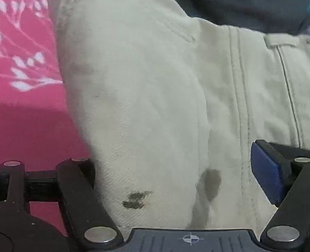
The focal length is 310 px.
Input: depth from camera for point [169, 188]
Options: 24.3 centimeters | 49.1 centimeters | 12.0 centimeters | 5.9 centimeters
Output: 12.0 centimeters
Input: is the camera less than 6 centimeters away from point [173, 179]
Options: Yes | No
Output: No
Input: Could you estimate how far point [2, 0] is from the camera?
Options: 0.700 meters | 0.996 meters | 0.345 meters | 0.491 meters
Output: 0.345 meters
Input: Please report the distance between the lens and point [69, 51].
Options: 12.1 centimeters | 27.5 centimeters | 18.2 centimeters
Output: 12.1 centimeters
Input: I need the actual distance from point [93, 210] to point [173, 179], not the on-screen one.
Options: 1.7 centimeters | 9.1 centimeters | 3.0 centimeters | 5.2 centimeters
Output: 5.2 centimeters
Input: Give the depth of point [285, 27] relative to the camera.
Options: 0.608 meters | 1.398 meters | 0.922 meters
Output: 0.608 meters
